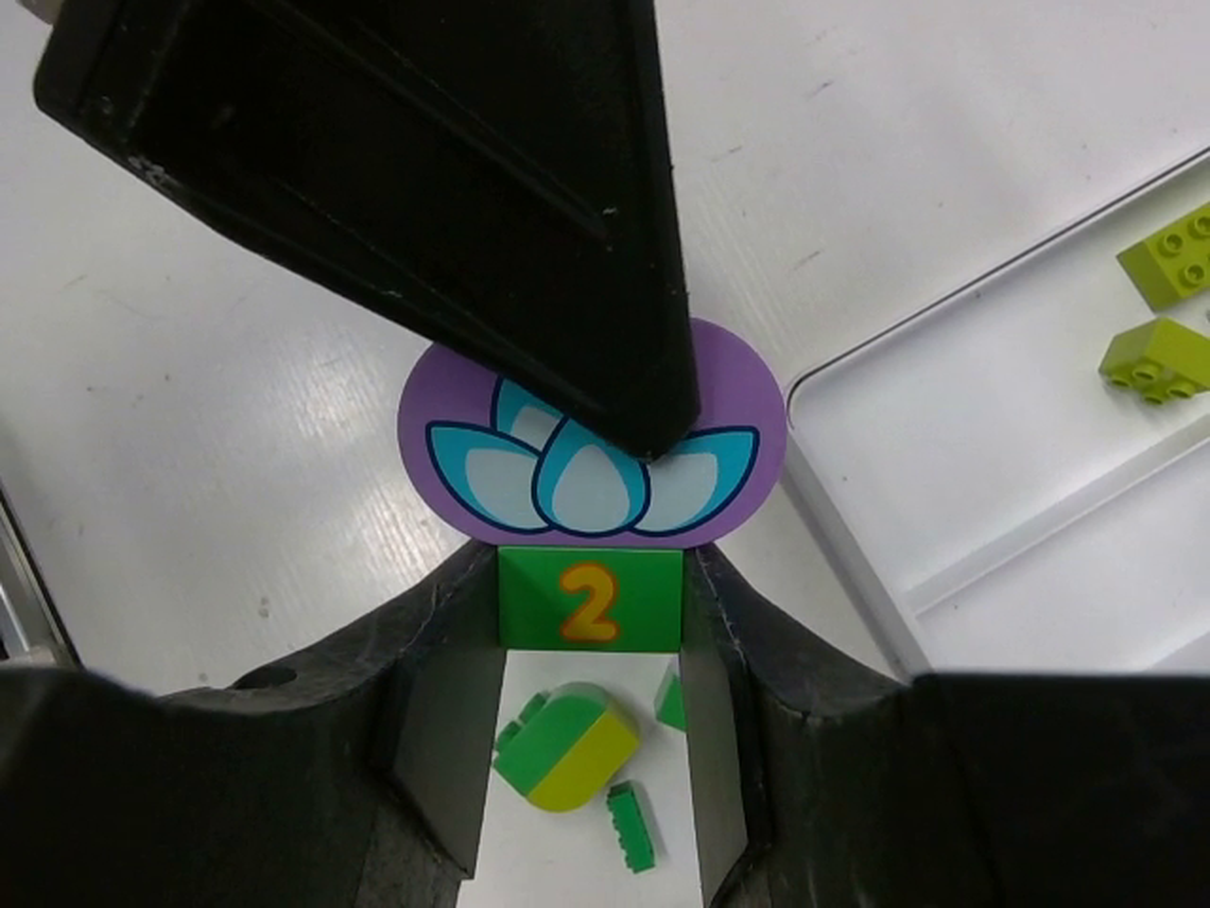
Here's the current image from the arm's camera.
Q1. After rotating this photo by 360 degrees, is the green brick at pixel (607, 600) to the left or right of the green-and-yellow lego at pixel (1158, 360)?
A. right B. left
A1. B. left

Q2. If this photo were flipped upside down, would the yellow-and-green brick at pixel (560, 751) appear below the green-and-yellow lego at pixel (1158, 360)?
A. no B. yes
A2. A. no

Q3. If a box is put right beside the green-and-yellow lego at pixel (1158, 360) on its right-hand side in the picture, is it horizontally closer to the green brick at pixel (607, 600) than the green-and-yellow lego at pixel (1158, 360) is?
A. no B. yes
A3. A. no

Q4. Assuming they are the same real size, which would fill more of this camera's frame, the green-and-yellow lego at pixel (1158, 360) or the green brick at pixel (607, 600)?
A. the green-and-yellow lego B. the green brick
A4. B. the green brick

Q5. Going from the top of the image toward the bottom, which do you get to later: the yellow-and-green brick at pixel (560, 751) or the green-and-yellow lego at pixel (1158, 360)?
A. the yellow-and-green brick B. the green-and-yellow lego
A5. A. the yellow-and-green brick

